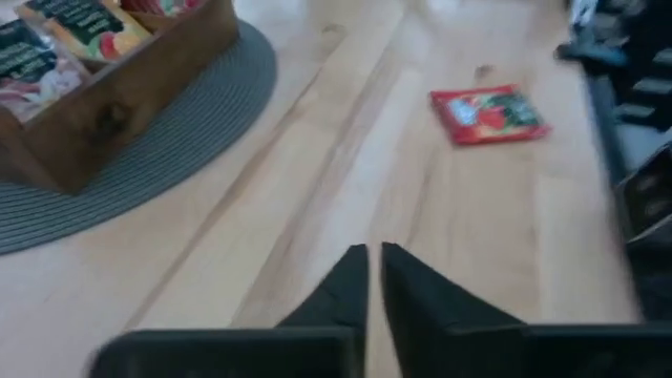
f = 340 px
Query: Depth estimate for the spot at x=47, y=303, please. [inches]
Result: In this image, the depth of the spot at x=47, y=303 is roughly 6.5 in.
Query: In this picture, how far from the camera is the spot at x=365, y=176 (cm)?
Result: From the viewpoint of this photo, the spot at x=365, y=176 is 22.3 cm away.
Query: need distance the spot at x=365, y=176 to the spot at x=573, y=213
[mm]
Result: Taking depth into account, the spot at x=365, y=176 and the spot at x=573, y=213 are 127 mm apart.
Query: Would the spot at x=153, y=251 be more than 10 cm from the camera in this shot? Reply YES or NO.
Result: YES
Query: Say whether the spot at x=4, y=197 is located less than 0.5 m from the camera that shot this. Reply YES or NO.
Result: YES
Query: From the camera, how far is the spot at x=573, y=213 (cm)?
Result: The spot at x=573, y=213 has a depth from the camera of 20.2 cm.
